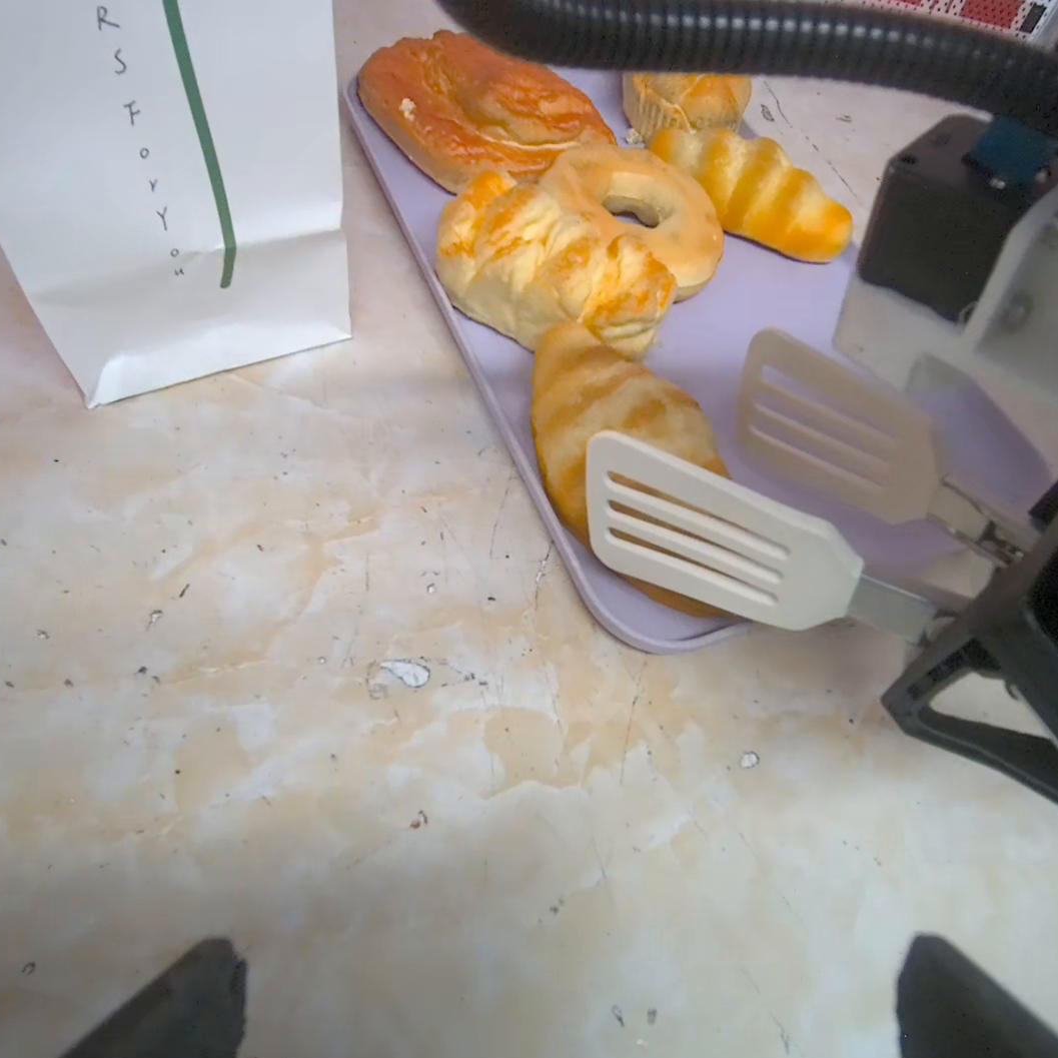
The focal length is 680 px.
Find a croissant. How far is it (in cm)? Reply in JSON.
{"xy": [776, 206], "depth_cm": 39.4}
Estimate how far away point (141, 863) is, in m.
0.188
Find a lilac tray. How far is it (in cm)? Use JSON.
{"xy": [763, 289], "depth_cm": 38.9}
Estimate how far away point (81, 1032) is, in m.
0.168
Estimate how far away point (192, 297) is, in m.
0.245
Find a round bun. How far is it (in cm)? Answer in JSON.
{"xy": [602, 181], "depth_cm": 36.6}
